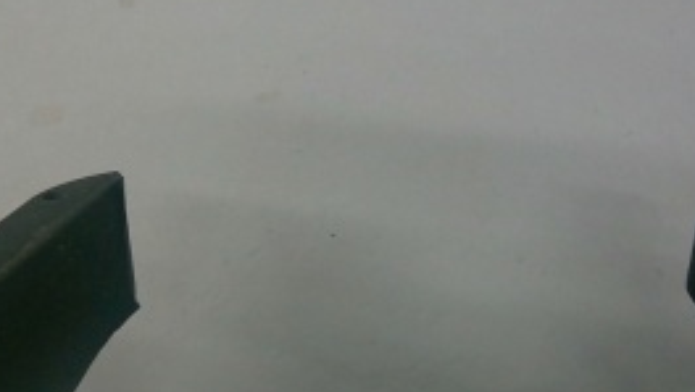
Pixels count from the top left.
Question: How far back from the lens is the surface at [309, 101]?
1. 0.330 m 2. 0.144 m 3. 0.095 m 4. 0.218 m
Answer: 2.

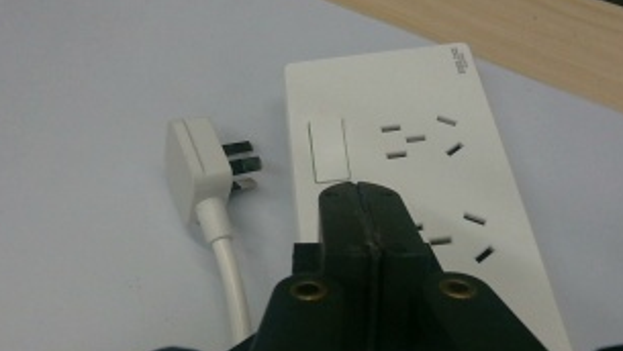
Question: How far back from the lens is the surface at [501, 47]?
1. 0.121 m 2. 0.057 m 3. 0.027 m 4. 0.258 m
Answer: 4.

